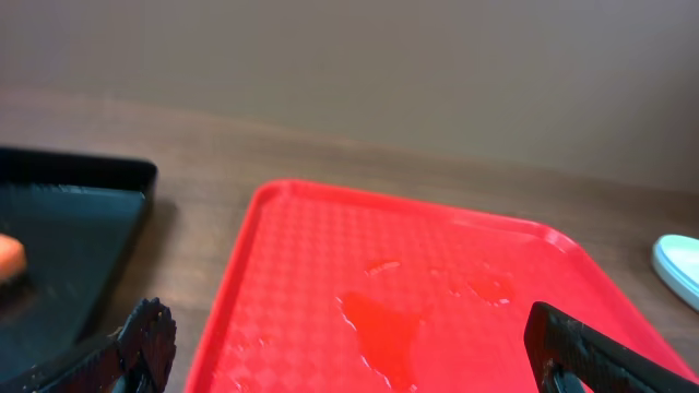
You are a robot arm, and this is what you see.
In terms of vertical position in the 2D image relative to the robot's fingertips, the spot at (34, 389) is further down.
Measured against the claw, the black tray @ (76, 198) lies left.
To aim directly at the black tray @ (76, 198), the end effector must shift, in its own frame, down.
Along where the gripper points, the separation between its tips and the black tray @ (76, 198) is 233 millimeters.
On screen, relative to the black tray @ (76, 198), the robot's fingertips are lower.
